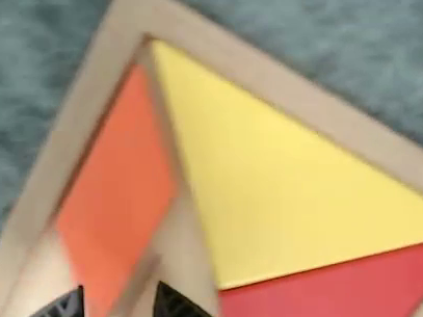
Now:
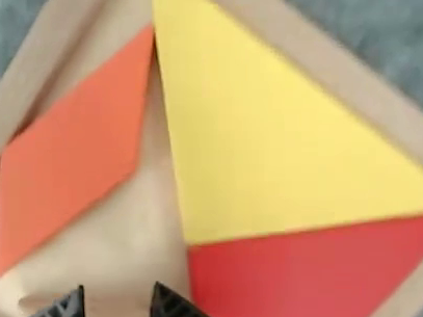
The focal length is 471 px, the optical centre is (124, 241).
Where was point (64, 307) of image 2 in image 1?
on the gripper
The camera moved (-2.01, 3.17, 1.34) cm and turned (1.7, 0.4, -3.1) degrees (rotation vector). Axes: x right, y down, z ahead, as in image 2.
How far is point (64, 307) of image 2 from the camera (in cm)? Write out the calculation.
In image 1: it moves with the camera, so can't triangulate
Depth ≈ 11.4 cm
